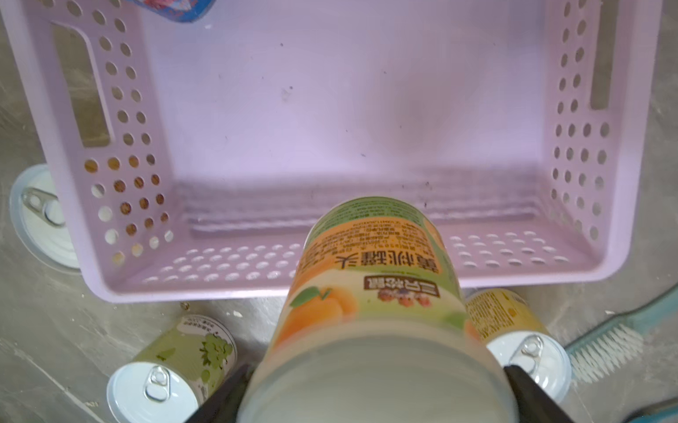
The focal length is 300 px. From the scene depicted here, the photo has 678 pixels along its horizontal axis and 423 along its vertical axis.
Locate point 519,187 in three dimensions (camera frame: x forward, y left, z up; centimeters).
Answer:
(23.6, -15.4, 1.9)

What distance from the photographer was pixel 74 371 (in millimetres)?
354

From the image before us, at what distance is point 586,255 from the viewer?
0.580ft

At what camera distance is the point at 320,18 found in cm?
23.2

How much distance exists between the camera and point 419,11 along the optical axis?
0.718 feet

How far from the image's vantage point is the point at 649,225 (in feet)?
0.744

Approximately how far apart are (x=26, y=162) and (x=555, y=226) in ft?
1.492

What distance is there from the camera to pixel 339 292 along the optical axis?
80mm

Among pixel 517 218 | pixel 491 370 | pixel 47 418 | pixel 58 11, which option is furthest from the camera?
pixel 47 418

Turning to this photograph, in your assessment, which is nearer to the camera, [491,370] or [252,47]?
[491,370]

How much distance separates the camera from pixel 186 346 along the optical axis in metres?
0.278

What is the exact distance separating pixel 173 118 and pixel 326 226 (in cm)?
21.7

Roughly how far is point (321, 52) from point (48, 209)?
0.737ft

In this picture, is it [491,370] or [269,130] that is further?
[269,130]

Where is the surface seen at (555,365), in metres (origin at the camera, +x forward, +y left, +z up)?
(0.205, -0.162, -0.108)

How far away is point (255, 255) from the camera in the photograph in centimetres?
24.9

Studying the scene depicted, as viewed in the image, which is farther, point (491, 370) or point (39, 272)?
point (39, 272)

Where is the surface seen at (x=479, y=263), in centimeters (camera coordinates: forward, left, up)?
(19.2, -9.6, -3.3)

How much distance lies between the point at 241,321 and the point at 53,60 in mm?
229

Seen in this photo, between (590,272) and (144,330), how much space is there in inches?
15.45

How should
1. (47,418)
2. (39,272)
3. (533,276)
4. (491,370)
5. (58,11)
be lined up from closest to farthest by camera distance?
(491,370)
(533,276)
(58,11)
(39,272)
(47,418)

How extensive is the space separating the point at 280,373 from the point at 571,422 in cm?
6.8

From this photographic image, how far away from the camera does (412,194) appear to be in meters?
0.252
